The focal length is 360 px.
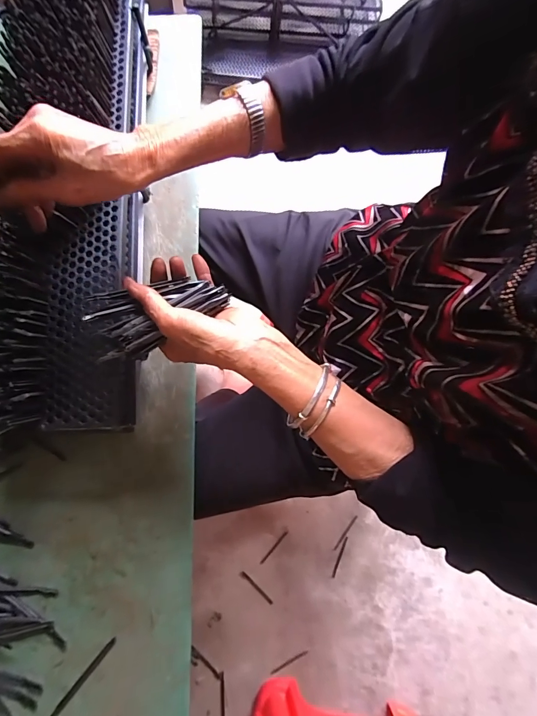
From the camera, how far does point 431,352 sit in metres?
0.30

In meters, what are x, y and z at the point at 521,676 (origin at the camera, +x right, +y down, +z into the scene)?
(0.608, 0.775, 1.027)

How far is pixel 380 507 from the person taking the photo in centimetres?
32.2

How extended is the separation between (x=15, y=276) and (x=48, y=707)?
44.7 cm

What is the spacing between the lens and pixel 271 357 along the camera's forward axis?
0.988 ft

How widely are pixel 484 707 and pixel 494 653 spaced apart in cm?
13.4

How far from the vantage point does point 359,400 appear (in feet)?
1.08

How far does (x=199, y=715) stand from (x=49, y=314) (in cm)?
104.0

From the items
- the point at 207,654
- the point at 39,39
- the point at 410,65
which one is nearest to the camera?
the point at 410,65

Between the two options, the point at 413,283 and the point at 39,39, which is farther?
the point at 39,39

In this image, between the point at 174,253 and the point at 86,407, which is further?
the point at 174,253

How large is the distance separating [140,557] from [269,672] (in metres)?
0.76

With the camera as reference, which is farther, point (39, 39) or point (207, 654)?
point (207, 654)

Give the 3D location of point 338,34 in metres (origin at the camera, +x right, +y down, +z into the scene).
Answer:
(0.236, -1.144, 1.245)

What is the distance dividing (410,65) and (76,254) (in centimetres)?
34.2

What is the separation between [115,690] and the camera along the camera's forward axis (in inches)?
15.13

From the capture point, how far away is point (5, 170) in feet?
0.82

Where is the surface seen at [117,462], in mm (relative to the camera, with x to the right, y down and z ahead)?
(-185, 122, 425)

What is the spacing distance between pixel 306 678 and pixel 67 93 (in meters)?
1.23

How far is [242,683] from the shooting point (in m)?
0.92

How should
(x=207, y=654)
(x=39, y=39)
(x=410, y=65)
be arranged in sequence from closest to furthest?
(x=410, y=65)
(x=39, y=39)
(x=207, y=654)

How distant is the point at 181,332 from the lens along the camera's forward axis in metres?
0.30

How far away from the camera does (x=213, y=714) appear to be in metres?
0.91
